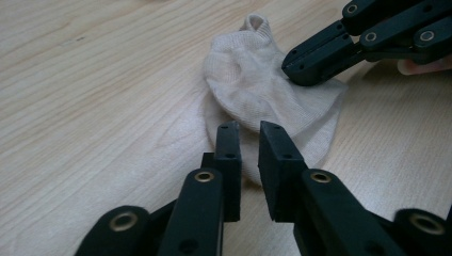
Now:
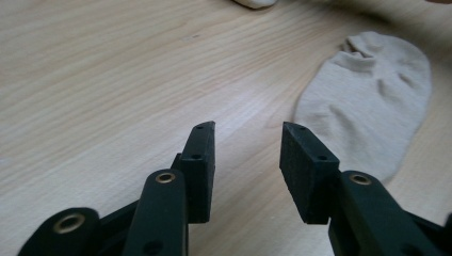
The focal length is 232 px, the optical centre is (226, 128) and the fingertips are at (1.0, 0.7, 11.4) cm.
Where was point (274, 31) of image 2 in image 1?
[182, 20]
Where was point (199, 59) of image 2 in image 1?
[82, 67]
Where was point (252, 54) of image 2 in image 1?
[150, 53]
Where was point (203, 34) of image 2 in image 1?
[90, 35]
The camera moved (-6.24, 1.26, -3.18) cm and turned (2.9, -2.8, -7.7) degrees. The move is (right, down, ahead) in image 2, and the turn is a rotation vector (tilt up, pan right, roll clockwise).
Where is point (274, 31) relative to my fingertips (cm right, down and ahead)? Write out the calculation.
In image 1: (182, 20)
Lens distortion: small
Without the rotation = (182, 20) rotated by (-2.9, 2.8, 7.7) degrees = (208, 31)
Shift in x = 208 - 274 = -66 px
Pixels from centre = 208 - 226 = -18 px
Depth = (focal length * move right - pixels from centre * move ahead) / shift = (232 * (-6.24) - (-18) * (-3.18)) / (-66) = (-1447.68 - 57.24) / (-66) = -1504.92 / (-66) = 22.8 cm
Right of the camera = (x - centre x) * depth / focal length = (274 - 226) * 22.8 / 232 = 4.7 cm
Down from the camera = (y - centre y) * depth / focal length = (31 - 128) * 22.8 / 232 = -9.5 cm
Offset = (right, down, depth) - fingertips = (4.7, -9.5, 22.8) - (1.0, 0.7, 11.4) = (3.7, -10.2, 11.4) cm
If I closed now, would that point be between the fingertips? no
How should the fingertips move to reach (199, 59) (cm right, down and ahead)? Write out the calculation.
In image 1: (82, 67)
Lens distortion: small
Without the rotation = (82, 67) rotated by (-2.9, 2.8, 7.7) degrees = (107, 64)
Shift in x = 107 - 199 = -92 px
Pixels from centre = 107 - 226 = -119 px
Depth = (focal length * move right - pixels from centre * move ahead) / shift = (232 * (-6.24) - (-119) * (-3.18)) / (-92) = (-1447.68 - 378.42) / (-92) = -1826.1 / (-92) = 19.8 cm
Right of the camera = (x - centre x) * depth / focal length = (199 - 226) * 19.8 / 232 = -2.3 cm
Down from the camera = (y - centre y) * depth / focal length = (59 - 128) * 19.8 / 232 = -5.9 cm
Offset = (right, down, depth) - fingertips = (-2.3, -5.9, 19.8) - (1.0, 0.7, 11.4) = (-3.3, -6.6, 8.4) cm
If I closed now, would that point be between the fingertips? no
